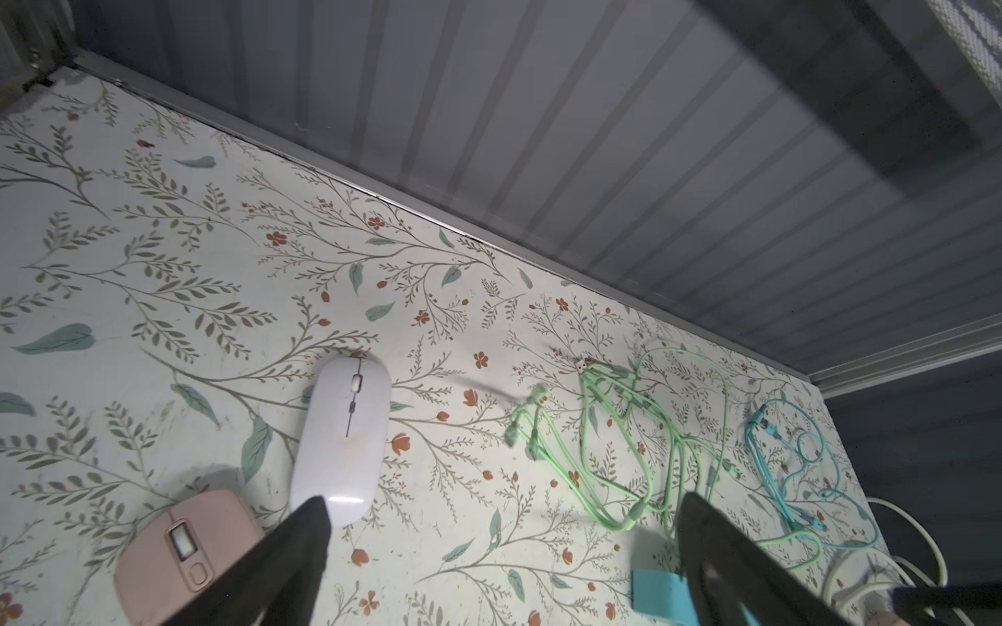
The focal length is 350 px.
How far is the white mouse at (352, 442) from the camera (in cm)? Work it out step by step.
Physical size ~ 5.6 cm
Edge pixels: (302, 432), (384, 449)
Size in pixels = sqrt((384 - 302)**2 + (449 - 432)**2) = 84 px
Depth = focal length * physical size / size in pixels = 350 * 5.6 / 84 = 23.3 cm
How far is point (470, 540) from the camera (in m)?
0.277
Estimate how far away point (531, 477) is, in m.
0.324
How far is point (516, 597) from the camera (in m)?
0.274
